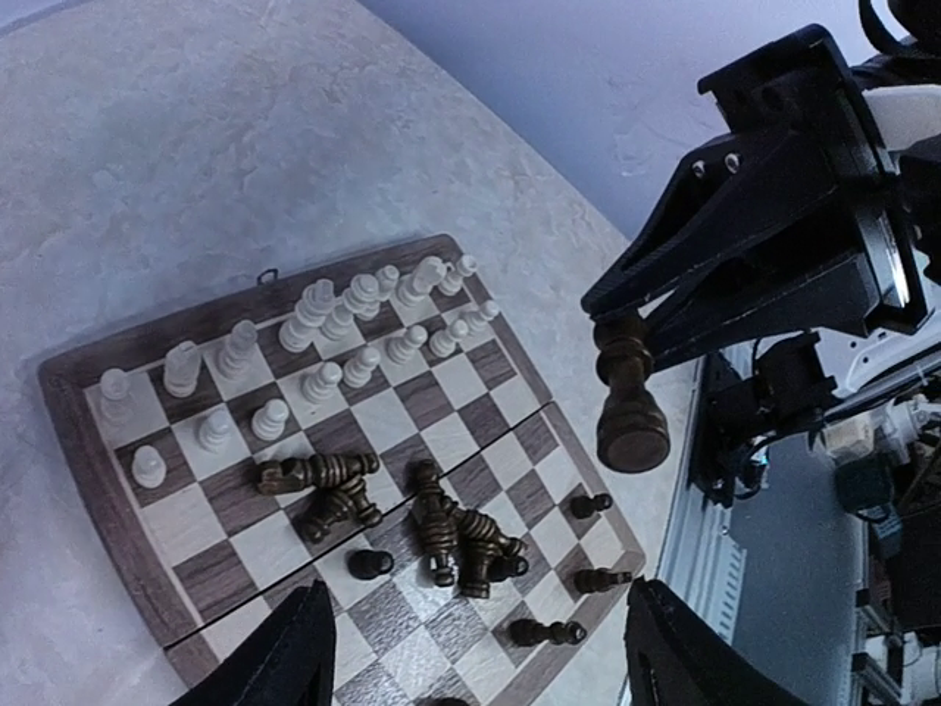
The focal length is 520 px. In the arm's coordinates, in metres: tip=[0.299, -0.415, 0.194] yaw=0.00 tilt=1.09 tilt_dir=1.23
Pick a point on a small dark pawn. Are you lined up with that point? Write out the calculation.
Small dark pawn: at (505, 567)
Going straight down, the gripper lands at: (284, 615)
Offset right in the picture ≈ 0.107 m
Offset up in the picture ≈ 0.030 m
Picture right, in the arm's axes = (cos(yaw), sin(yaw)) = (cos(0.00), sin(0.00)) = (1.000, 0.000)
Picture up, in the arm's axes = (-sin(yaw), cos(yaw)) = (0.000, 1.000)
Move = offset right × picture right + offset up × picture up = 0.107 × (1.000, 0.000) + 0.030 × (0.000, 1.000) = (0.107, 0.030) m
Target = tip + move = (0.299, -0.415) + (0.107, 0.030) = (0.406, -0.385) m
Distance to move = √(0.107² + 0.030²) = 0.111 m
Lined up (within 0.02 m)? 0.111 ≥ 0.02, so no
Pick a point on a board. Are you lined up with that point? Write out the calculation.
Board: at (208, 552)
Going straight down, the gripper lands at: (284, 615)
Offset right in the picture ≈ -0.044 m
Offset up in the picture ≈ 0.024 m
Picture right, in the arm's axes = (cos(yaw), sin(yaw)) = (cos(0.00), sin(0.00)) = (1.000, 0.000)
Picture up, in the arm's axes = (-sin(yaw), cos(yaw)) = (0.000, 1.000)
Move = offset right × picture right + offset up × picture up = -0.044 × (1.000, 0.000) + 0.024 × (0.000, 1.000) = (-0.044, 0.024) m
Target = tip + move = (0.299, -0.415) + (-0.044, 0.024) = (0.255, -0.391) m
Distance to move = √((-0.044)² + 0.024²) = 0.050 m
Lined up (within 0.02 m)? 0.050 ≥ 0.02, so no
